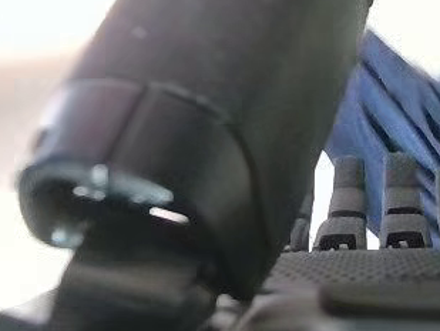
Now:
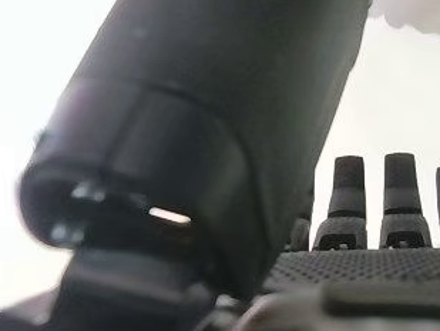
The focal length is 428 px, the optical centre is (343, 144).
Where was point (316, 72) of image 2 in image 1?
on the gripper
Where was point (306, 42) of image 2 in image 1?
on the gripper
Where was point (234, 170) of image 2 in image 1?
on the gripper
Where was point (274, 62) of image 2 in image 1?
on the gripper
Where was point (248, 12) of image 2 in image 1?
on the gripper
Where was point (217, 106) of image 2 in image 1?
on the gripper
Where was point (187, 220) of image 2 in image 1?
on the gripper
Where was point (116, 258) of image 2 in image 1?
on the gripper
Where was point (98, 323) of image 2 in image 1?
on the gripper
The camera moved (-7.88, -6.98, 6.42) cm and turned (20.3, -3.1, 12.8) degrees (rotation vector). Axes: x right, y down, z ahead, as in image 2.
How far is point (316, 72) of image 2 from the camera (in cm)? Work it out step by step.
In image 1: it moves with the camera, so can't triangulate
Estimated depth: about 6.7 cm
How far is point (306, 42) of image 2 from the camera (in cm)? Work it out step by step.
In image 1: it moves with the camera, so can't triangulate
Estimated depth: about 6.3 cm
